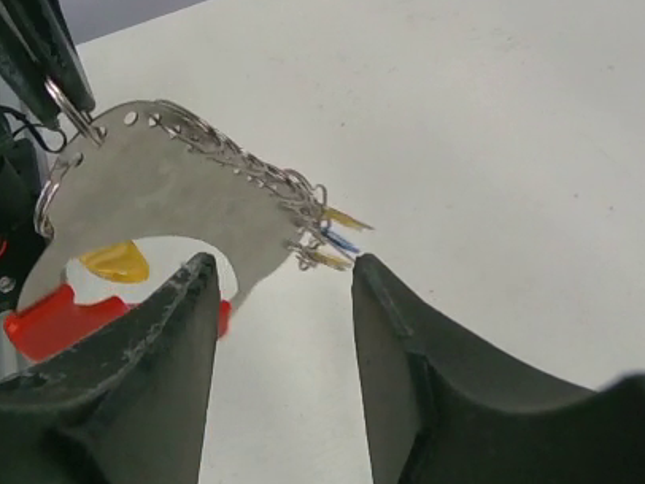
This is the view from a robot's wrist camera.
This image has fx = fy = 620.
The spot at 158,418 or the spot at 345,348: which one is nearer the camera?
the spot at 158,418
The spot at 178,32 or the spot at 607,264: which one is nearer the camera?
the spot at 607,264
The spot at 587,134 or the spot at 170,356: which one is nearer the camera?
the spot at 170,356
